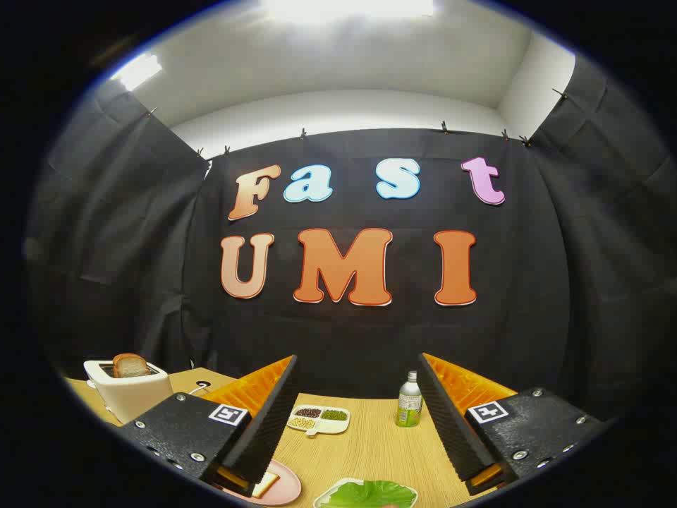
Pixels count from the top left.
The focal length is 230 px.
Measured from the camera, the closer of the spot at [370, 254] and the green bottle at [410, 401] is the green bottle at [410, 401].
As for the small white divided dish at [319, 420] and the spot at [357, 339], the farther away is the spot at [357, 339].
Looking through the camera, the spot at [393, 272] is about 32.2 inches away.
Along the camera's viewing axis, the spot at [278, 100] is 62.2 inches out.
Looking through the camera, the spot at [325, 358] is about 30.4 inches away.
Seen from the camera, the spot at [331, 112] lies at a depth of 54.3 inches.
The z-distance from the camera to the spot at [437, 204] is 34.3 inches.
